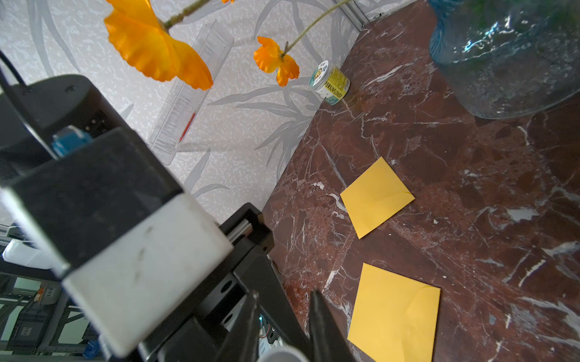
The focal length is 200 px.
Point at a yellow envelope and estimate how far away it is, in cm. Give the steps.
Pixel: (393, 323)
Edge pixels: (354, 309), (435, 326)
Size in the image = sqrt((435 - 354)^2 + (326 - 309)^2) = 83 px
Real size ≈ 10.8 cm
Distance = focal length * real size / size in the image = 200 * 10.8 / 83 = 26.0 cm
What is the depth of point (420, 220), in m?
0.29
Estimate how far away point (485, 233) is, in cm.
23.4
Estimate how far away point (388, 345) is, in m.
0.27
